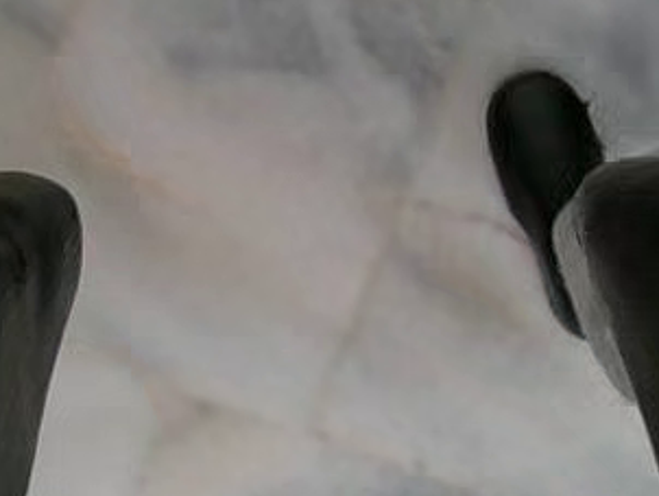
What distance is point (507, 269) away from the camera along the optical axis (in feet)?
2.109

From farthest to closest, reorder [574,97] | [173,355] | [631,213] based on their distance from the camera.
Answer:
[173,355] > [574,97] > [631,213]

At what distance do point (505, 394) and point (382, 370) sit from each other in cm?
8.9

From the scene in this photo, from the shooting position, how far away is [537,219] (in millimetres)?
590

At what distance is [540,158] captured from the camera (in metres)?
0.582

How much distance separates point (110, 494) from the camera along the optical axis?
70.8cm

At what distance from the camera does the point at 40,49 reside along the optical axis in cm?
61.8

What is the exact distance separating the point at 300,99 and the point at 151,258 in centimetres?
16.0

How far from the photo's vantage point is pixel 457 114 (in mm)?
617

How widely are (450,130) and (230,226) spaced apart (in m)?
0.170

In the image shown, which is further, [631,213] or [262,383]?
[262,383]

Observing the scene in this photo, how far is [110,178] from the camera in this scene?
64.0 centimetres

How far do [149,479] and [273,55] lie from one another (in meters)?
0.339

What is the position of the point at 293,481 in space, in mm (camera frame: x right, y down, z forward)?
(-28, 176, 696)

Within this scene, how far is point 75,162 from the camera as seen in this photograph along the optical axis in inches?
25.15

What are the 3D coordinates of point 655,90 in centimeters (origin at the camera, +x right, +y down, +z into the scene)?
(21.9, -10.6, 60.5)

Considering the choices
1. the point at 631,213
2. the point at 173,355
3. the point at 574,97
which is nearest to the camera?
the point at 631,213

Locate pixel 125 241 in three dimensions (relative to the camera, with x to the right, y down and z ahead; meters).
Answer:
(-0.149, -0.005, 0.652)

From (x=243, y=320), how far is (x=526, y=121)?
0.246 metres

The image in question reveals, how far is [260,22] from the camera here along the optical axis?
60.6 cm

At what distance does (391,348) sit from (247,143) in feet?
0.595

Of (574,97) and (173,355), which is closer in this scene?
(574,97)

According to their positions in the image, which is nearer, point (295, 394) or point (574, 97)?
point (574, 97)
